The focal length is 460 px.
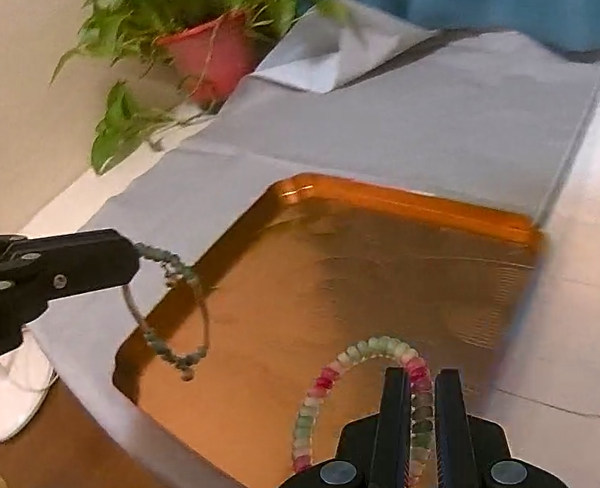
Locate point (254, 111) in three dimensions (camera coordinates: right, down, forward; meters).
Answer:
(-0.071, -0.187, 0.642)

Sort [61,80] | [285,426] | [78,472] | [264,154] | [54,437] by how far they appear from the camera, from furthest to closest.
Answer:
1. [54,437]
2. [78,472]
3. [61,80]
4. [264,154]
5. [285,426]

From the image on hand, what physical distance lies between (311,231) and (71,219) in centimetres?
38.8

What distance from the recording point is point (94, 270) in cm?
16.7

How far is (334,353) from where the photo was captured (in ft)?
0.922

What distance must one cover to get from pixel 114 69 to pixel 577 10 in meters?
0.696

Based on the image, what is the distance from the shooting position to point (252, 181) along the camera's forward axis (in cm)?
48.0

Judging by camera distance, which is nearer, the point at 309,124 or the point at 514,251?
the point at 514,251

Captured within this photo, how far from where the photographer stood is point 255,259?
379mm

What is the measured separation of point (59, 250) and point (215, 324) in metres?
0.193

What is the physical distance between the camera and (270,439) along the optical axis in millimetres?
249

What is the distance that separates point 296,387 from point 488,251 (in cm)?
16.2

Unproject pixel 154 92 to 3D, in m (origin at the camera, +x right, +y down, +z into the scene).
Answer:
(-0.268, -0.262, 0.763)

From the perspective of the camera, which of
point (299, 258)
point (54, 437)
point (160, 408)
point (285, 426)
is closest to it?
point (285, 426)

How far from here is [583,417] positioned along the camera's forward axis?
192mm

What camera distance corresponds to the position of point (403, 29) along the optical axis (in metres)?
0.595

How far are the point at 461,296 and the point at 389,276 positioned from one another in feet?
0.179

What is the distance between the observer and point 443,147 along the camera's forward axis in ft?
1.407

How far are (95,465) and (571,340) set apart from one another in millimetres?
1036

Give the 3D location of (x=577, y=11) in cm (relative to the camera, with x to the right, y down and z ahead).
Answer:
(33.4, -30.8, 45.8)

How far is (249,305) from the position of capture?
34.0cm

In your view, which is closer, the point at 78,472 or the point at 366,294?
the point at 366,294
